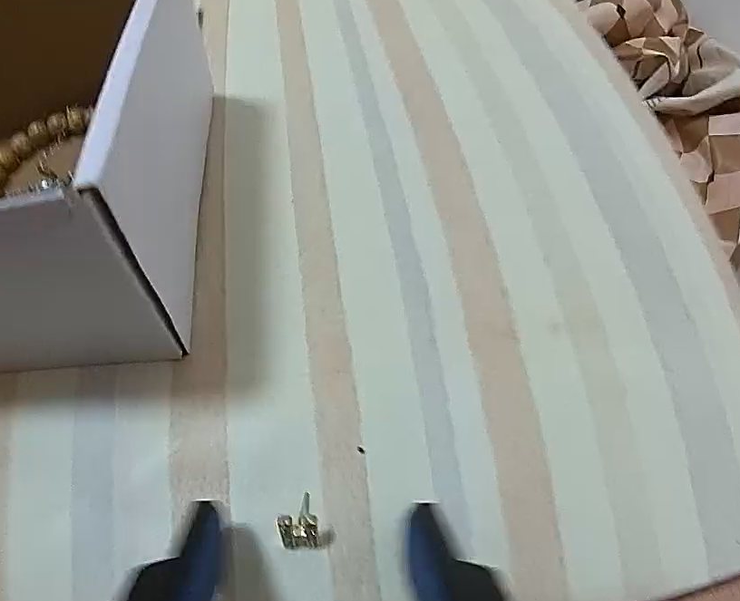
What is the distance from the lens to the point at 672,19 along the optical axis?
570 millimetres

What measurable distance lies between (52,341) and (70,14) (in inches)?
4.80

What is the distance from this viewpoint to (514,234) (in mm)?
174

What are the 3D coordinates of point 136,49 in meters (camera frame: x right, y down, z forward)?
(-0.050, -0.058, 0.109)

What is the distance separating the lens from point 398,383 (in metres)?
0.146

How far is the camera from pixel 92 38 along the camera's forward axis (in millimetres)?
172

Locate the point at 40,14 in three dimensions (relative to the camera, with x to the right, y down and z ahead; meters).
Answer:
(-0.114, -0.109, 0.158)

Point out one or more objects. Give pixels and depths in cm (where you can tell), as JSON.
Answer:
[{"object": "earring", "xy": [302, 530], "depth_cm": 12.5}, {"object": "bead bracelet", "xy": [37, 144]}]

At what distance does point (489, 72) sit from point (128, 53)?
0.517 feet

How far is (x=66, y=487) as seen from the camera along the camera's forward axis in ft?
0.416

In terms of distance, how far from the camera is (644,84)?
0.572 m

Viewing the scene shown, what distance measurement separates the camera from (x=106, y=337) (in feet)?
0.434

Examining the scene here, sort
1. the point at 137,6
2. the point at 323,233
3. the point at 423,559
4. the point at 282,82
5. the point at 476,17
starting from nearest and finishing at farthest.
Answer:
1. the point at 423,559
2. the point at 137,6
3. the point at 323,233
4. the point at 282,82
5. the point at 476,17

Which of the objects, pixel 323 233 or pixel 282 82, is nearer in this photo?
pixel 323 233

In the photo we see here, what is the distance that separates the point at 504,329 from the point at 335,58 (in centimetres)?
13.8

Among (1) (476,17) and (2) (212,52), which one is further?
(1) (476,17)

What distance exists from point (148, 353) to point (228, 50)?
0.151 m

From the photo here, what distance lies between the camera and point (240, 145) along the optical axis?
19.1 centimetres
